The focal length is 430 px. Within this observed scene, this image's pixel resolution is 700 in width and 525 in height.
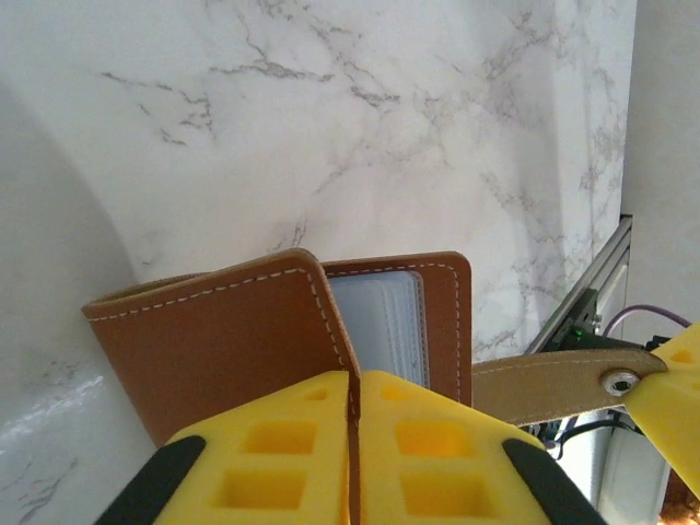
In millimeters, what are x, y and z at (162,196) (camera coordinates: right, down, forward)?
(-48, -17, 111)

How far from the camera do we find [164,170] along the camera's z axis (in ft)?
0.362

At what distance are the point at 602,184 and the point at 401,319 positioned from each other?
0.438 metres

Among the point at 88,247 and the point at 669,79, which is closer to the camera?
the point at 88,247

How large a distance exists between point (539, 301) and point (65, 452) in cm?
33.5

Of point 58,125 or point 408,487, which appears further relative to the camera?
point 58,125

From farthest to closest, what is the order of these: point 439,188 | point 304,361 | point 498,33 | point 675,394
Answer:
1. point 498,33
2. point 439,188
3. point 675,394
4. point 304,361

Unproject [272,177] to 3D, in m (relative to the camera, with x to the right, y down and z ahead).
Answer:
(-0.024, -0.026, 0.136)

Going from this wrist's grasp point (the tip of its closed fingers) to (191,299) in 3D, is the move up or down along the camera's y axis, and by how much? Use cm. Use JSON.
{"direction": "up", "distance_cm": 2.2}

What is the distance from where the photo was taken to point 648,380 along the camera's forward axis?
12.0 cm

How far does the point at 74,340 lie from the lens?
10.0 cm

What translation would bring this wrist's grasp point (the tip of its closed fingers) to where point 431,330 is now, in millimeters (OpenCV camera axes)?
(21, -11, 18)

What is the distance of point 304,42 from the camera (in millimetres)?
137

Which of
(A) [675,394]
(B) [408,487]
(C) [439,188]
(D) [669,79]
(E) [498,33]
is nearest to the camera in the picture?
(B) [408,487]

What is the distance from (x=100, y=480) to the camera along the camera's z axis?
0.357 ft

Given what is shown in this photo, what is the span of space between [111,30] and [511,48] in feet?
0.734

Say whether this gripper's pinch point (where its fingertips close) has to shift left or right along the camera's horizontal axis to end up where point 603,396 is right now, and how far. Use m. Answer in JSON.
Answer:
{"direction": "right", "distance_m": 0.075}

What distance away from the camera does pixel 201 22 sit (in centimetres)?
11.2

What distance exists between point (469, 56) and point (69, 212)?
0.639ft

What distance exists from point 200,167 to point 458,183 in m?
0.145

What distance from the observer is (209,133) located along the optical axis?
118 millimetres

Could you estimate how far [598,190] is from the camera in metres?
0.443

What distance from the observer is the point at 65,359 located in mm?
99

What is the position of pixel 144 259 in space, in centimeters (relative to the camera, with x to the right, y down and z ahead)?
(-5.2, 0.0, 11.0)

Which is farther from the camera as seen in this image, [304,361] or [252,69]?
[252,69]

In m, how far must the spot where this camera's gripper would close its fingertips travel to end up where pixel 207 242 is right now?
0.060

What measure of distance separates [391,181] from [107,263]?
114mm
